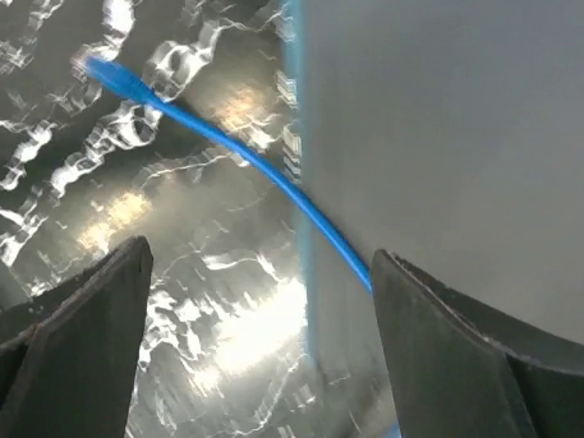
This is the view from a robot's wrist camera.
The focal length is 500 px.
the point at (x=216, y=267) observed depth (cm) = 32
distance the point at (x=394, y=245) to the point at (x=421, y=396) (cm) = 16
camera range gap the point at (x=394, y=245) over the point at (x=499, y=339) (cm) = 18
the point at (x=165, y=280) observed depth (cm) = 32
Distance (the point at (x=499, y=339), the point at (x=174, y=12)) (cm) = 29
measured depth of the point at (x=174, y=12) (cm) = 31
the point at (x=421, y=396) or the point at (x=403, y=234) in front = point at (x=421, y=396)
